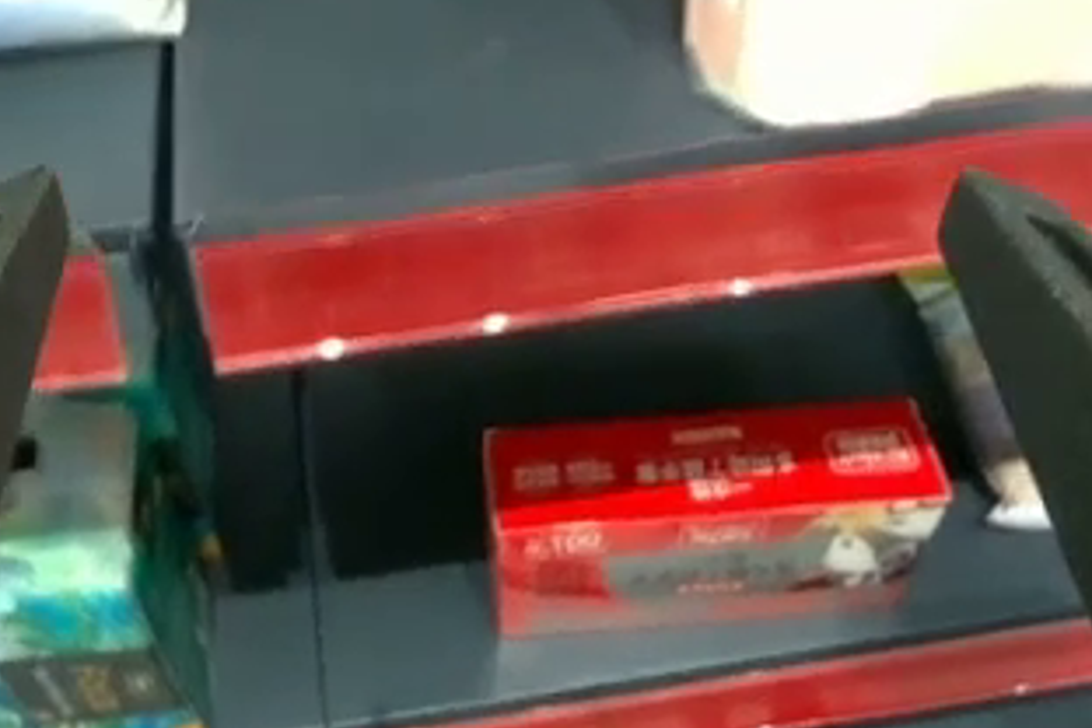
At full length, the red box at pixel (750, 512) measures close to 238 millimetres.
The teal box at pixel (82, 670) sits 533 millimetres from the camera.
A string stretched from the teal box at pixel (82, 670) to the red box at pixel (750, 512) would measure 339 millimetres.
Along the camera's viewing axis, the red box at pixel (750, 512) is 590 millimetres out.
